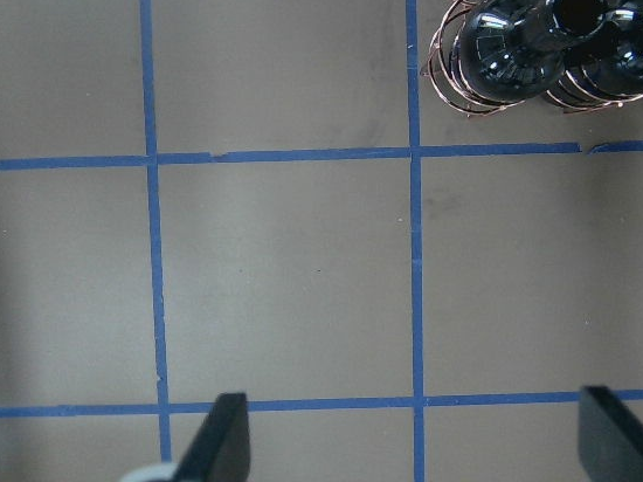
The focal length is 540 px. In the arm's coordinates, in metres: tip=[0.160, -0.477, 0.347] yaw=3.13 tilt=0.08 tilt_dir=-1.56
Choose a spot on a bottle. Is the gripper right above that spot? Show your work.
Bottle: pixel (513, 38)
Going straight down, the gripper lands at: (384, 259)
Error right in the picture ≈ 0.071 m
Error up in the picture ≈ 0.150 m
Picture right, in the arm's axes = (cos(yaw), sin(yaw)) = (cos(3.13), sin(3.13)) = (-1.000, 0.012)
Picture up, in the arm's axes = (-sin(yaw), cos(yaw)) = (-0.012, -1.000)
Move = error right × picture right + error up × picture up = 0.071 × (-1.000, 0.012) + 0.150 × (-0.012, -1.000) = (-0.073, -0.149) m
Goal = tip + move = (0.160, -0.477) + (-0.073, -0.149) = (0.087, -0.626) m
Length of the move = √((-0.073)² + (-0.149)²) = 0.166 m
Lined up (within 0.02 m)? 0.166 ≥ 0.02, so no
